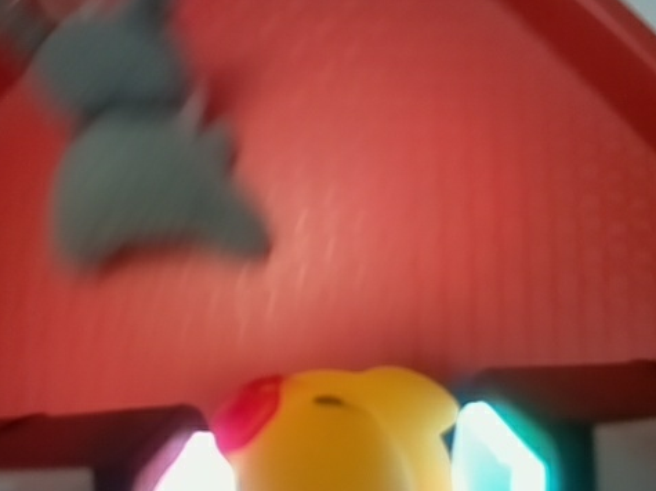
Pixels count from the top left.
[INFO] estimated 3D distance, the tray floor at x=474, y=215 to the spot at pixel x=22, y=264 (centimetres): 13.4
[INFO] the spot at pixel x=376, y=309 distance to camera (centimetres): 13.1
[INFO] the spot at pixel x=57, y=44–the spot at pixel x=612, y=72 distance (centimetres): 14.9
